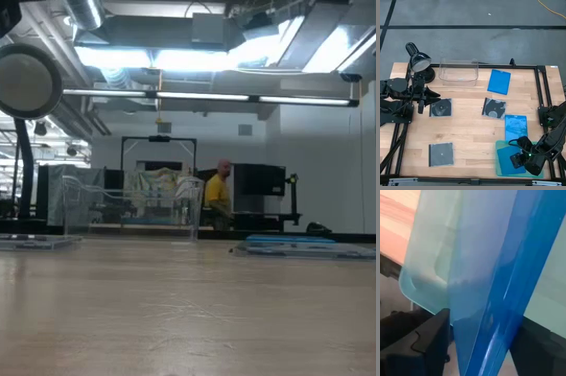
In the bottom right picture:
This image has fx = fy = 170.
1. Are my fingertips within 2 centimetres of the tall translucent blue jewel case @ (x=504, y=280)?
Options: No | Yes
No
